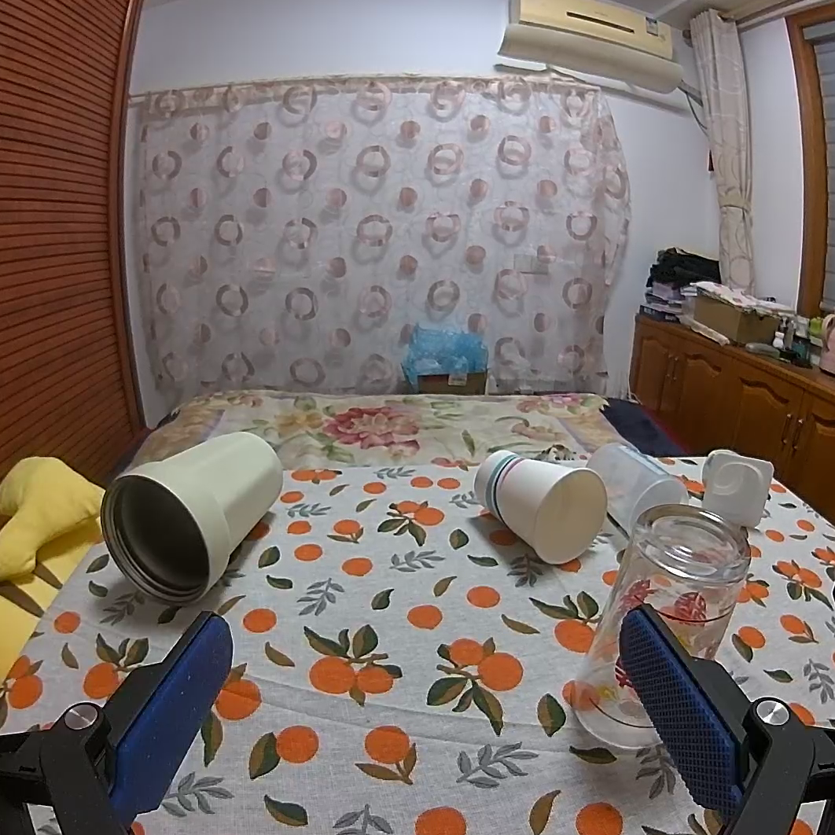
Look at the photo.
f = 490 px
For this photo, is the white container at 552,504 or the yellow plush toy at 49,500 closer to the camera? -> It looks like the white container is nearer.
For a two-finger grasp, how wide is the white container at 552,504? Answer in cm. -> 6.1 centimeters
how long is the white container at 552,504 actually, not in the image
Answer in cm. -> 9.8 centimeters.
What's the 3D distance the white container at 552,504 to the yellow plush toy at 49,500? Answer in cm. -> It comes to 56.0 centimeters.
